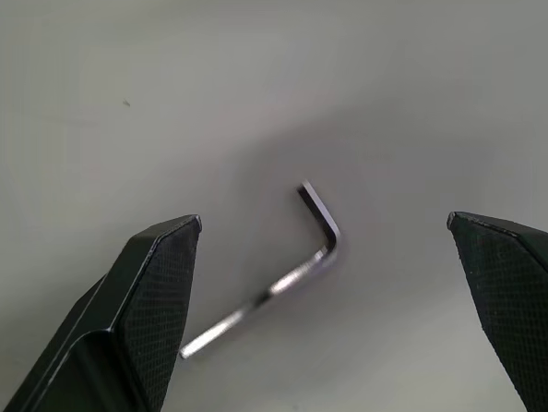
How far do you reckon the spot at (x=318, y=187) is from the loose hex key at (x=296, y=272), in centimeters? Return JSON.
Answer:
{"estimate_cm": 3.1}
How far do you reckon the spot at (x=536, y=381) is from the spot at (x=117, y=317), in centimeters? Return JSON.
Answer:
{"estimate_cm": 7.7}
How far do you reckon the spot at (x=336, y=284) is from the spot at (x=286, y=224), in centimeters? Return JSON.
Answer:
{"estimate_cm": 2.7}
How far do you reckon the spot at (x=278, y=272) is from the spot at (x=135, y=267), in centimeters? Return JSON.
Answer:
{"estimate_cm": 6.6}
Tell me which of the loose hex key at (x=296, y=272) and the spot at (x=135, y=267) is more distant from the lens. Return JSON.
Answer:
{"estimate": "loose hex key at (x=296, y=272)"}
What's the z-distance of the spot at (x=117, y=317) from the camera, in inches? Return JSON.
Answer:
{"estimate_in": 2.3}
